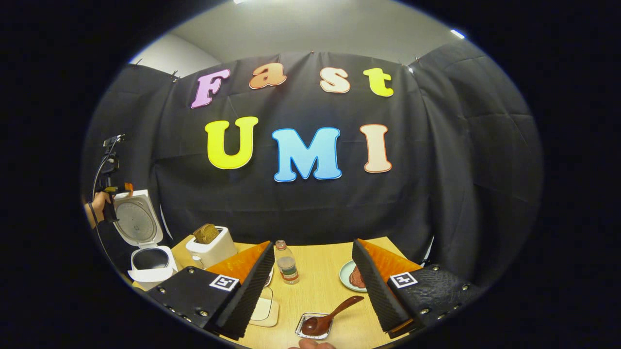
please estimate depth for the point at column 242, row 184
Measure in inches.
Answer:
30.2 inches
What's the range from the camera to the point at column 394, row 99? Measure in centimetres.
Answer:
81.3 centimetres
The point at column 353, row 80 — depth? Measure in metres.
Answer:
0.802 metres
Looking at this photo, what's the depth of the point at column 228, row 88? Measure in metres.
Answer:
0.729 metres
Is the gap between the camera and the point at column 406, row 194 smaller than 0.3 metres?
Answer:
No
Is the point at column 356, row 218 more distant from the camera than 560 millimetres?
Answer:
Yes
